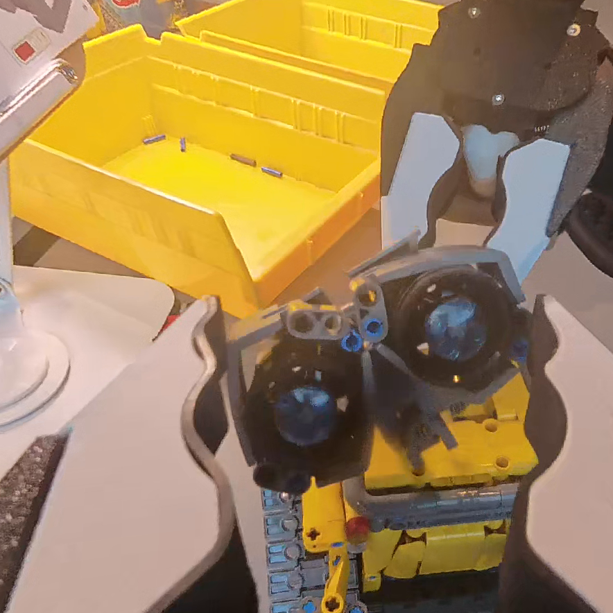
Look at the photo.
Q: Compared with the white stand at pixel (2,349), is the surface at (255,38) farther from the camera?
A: Yes
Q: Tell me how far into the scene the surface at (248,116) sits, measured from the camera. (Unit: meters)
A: It's about 0.569 m away.
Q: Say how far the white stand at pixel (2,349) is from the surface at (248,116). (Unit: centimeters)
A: It's about 30.4 cm.
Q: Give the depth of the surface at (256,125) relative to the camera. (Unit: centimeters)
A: Its depth is about 56.8 cm.
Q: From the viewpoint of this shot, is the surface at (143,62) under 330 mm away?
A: No
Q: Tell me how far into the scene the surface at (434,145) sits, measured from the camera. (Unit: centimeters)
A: The depth is 24.4 cm.
